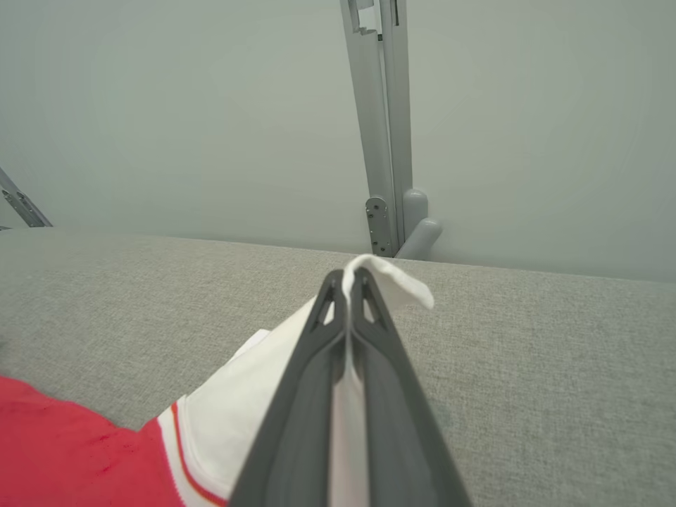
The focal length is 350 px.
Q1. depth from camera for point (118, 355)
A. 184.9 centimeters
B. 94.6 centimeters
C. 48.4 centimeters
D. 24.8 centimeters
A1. D.

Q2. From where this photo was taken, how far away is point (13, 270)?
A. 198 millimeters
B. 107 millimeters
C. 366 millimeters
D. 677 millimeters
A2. C.

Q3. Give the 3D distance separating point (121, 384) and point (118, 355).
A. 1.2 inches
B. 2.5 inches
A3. A.

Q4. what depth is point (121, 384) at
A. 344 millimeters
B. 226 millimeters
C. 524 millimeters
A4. B.

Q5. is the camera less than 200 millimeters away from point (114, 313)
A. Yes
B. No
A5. B.

